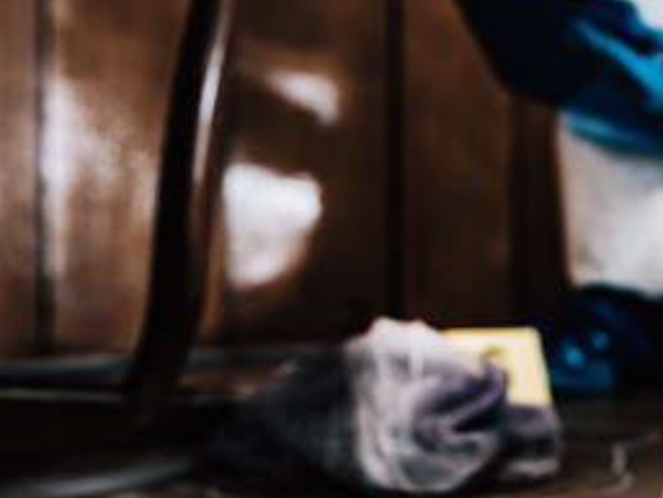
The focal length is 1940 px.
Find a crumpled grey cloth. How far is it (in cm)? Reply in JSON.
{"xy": [393, 419], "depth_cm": 141.1}
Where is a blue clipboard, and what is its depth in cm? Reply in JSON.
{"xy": [548, 37], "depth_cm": 180.8}
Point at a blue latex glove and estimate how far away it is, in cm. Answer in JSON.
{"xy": [656, 70], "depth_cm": 178.0}
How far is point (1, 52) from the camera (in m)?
1.962
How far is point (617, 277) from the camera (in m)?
1.988
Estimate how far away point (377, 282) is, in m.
2.276
